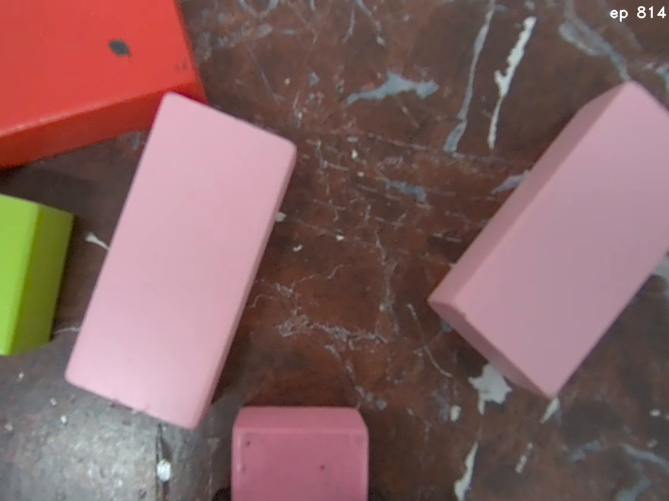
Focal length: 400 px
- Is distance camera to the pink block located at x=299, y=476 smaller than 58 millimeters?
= No.
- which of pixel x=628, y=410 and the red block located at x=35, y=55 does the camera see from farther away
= pixel x=628, y=410
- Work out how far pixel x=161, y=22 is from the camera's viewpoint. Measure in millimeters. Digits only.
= 82
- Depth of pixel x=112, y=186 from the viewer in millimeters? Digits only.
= 93
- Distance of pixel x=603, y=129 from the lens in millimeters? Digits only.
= 93
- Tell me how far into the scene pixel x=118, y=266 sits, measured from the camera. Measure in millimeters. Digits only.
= 78
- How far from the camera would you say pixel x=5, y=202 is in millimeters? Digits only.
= 75
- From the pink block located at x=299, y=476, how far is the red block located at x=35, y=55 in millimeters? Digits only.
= 98
